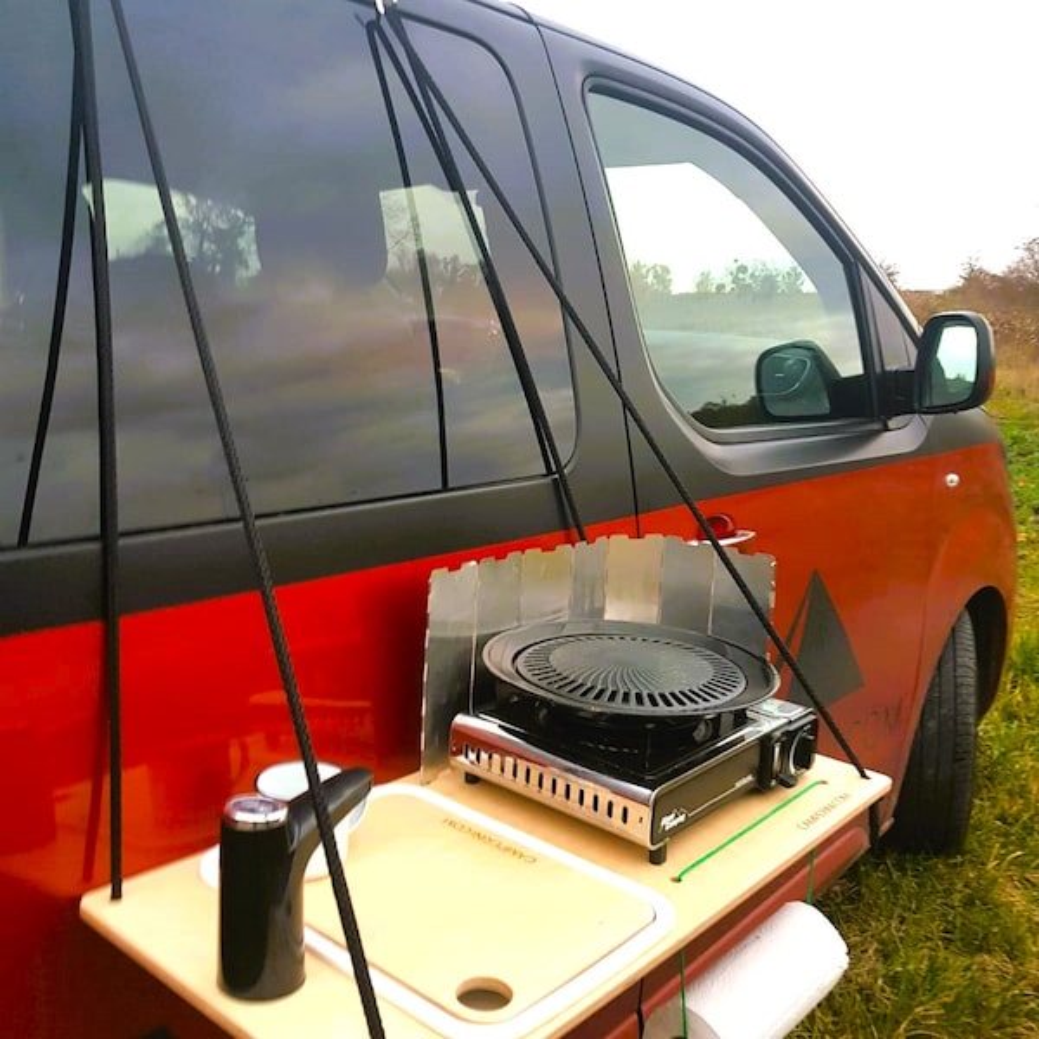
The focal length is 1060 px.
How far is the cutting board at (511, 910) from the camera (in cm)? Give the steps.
Edges: (370, 793), (671, 927)
Physical span ≈ 32.1 cm
Span in the image = sqrt((671 - 370)^2 + (927 - 793)^2) = 329 px
Distance = focal length * physical span / span in the image = 1060 * 32.1 / 329 = 103.4 cm
